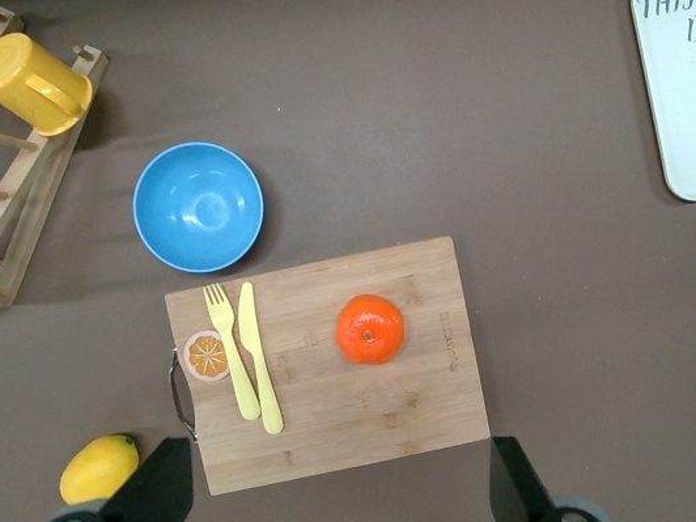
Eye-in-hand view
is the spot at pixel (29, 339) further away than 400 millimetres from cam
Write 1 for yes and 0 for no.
1

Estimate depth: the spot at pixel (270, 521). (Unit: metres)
0.595 metres

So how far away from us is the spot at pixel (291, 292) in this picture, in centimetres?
56.9 centimetres

